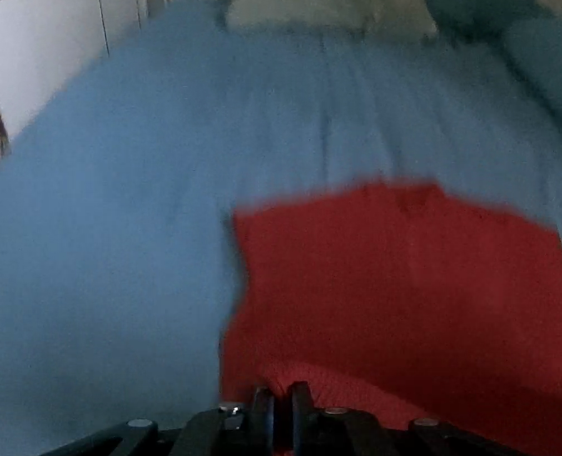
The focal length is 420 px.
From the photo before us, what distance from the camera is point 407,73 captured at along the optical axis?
0.899 m

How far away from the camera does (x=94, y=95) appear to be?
0.774m

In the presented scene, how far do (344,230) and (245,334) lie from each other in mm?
176

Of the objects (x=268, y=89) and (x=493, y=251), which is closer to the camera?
(x=493, y=251)

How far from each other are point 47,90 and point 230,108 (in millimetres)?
627

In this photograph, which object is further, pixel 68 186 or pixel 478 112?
pixel 478 112

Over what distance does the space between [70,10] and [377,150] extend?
1.016m

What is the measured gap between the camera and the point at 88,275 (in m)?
0.425

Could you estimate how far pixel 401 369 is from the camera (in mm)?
339

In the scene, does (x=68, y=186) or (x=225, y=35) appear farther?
(x=225, y=35)

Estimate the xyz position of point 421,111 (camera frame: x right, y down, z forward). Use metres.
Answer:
(0.261, -0.227, 0.737)

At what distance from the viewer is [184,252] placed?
0.451 m

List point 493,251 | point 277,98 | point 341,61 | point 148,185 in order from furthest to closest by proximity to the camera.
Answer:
point 341,61 → point 277,98 → point 148,185 → point 493,251

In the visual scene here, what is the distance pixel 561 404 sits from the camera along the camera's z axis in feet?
0.995

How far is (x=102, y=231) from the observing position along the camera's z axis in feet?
1.565

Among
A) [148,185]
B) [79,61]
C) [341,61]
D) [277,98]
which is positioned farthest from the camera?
[79,61]

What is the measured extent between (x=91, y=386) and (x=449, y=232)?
0.428 metres

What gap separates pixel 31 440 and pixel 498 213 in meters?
0.604

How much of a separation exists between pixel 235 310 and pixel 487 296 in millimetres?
266

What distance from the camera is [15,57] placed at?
81.2cm

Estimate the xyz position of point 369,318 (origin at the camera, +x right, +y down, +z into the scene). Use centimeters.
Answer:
(8.5, 8.4, 38.0)

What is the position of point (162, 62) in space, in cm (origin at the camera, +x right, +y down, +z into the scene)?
(-27.5, -39.9, 90.0)

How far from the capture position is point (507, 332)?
14.43 inches
